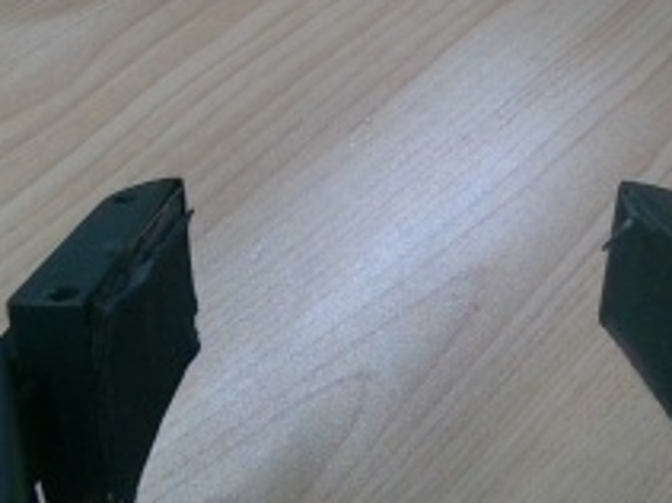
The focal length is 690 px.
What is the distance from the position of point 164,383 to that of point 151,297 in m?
0.014

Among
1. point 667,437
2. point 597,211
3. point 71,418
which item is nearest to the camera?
point 71,418

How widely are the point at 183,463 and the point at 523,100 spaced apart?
0.133 meters

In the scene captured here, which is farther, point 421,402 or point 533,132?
point 533,132

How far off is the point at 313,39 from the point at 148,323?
0.459 feet

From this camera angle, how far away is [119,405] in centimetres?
8.1

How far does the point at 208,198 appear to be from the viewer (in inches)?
7.27

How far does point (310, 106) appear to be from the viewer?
0.648 feet

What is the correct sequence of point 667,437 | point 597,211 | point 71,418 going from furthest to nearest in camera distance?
point 597,211
point 667,437
point 71,418

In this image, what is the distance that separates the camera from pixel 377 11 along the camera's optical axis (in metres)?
0.213

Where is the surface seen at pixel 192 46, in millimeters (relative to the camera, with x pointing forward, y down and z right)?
(208, -62, -43)

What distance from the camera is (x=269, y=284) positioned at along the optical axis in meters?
0.174

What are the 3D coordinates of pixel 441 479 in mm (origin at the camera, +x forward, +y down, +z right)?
(152, 50, 23)

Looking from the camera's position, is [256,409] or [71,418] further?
[256,409]

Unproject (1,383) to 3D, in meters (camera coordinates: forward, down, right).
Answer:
(0.071, 0.013, -0.034)

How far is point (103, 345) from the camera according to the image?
0.255 feet

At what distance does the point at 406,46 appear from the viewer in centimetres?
20.7

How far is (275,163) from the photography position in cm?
18.9

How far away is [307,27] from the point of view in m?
0.211

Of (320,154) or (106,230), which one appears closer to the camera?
(106,230)

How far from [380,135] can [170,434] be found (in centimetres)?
9.6

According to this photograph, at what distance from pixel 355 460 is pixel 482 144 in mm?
92

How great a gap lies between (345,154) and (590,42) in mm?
85
